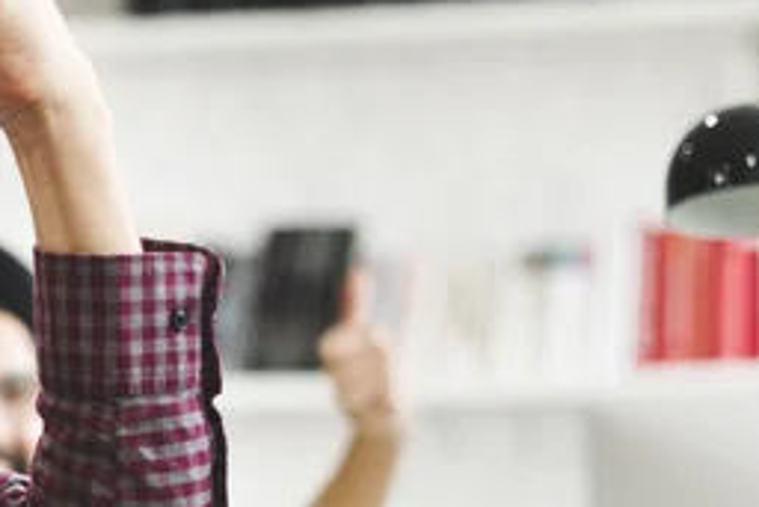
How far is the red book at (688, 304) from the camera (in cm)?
371.3
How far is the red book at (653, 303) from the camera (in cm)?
373.6
